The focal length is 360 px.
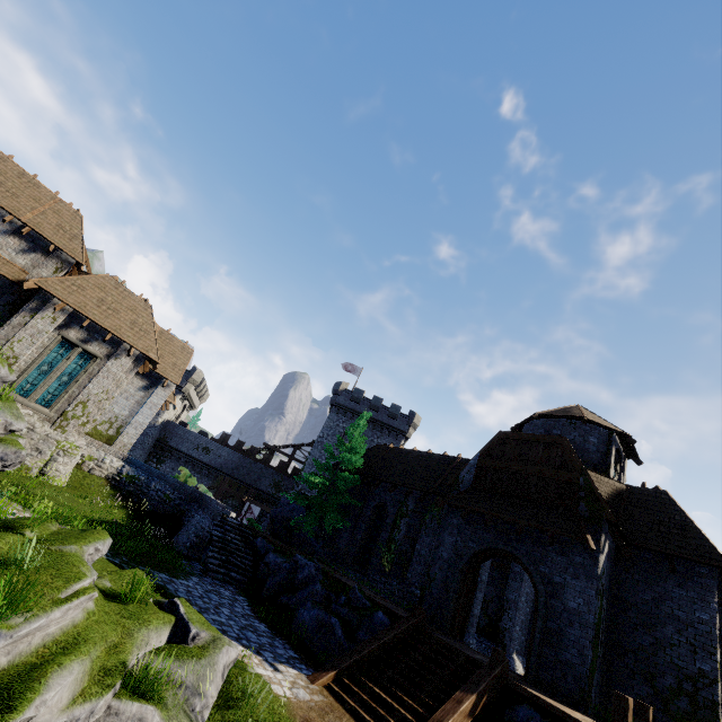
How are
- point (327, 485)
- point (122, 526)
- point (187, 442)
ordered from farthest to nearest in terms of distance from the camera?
1. point (187, 442)
2. point (327, 485)
3. point (122, 526)

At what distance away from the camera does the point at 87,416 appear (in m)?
19.8

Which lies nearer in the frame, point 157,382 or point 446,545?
point 446,545

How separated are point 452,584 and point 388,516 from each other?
804 centimetres

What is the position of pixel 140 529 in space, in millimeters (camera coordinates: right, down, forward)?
(-10634, 8132, 17406)

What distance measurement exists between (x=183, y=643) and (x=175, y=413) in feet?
142

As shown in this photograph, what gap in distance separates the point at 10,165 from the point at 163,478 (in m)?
20.6

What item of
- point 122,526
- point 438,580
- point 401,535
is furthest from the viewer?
point 401,535

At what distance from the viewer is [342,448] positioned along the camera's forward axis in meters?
24.6

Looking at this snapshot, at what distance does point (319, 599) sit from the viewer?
1377 cm

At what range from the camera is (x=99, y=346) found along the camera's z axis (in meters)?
20.4

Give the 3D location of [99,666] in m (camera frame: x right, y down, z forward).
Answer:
(-4.48, 5.23, 6.19)

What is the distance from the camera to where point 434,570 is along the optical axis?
1596 centimetres

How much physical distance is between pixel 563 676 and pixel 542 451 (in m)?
7.83

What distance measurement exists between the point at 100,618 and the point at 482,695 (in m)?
9.61

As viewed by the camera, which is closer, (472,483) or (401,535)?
(472,483)

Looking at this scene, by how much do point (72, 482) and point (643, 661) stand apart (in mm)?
26548

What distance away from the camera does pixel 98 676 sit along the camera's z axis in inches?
239

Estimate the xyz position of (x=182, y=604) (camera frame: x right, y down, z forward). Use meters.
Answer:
(-4.31, 5.86, 8.70)

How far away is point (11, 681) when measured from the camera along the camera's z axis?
5012 mm

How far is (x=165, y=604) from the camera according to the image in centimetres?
896

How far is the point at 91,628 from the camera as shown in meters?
6.67

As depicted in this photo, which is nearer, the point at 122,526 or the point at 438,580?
the point at 438,580
